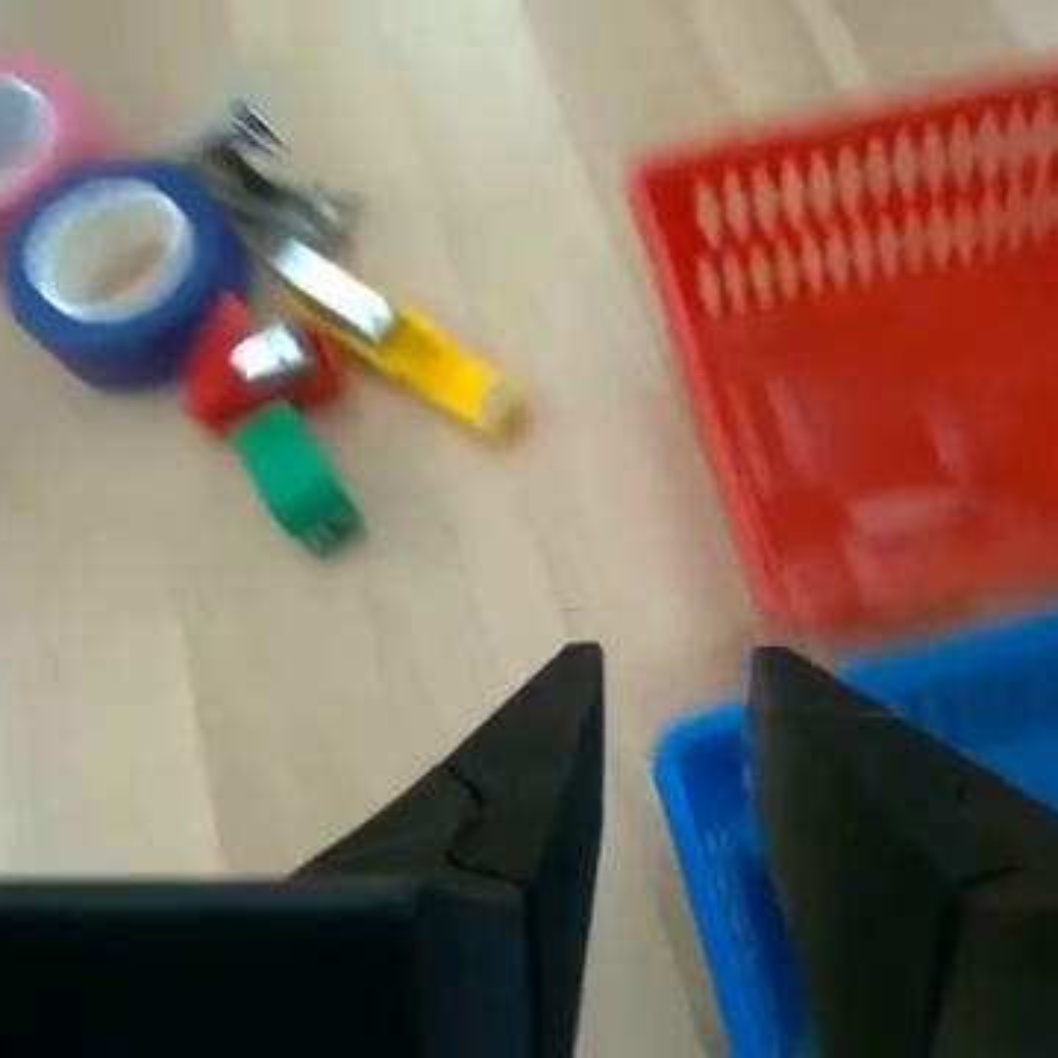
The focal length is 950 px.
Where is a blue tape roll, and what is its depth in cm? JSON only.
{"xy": [124, 254], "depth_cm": 28.0}
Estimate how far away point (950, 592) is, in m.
0.175
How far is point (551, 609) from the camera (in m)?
0.237
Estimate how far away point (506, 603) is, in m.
0.238
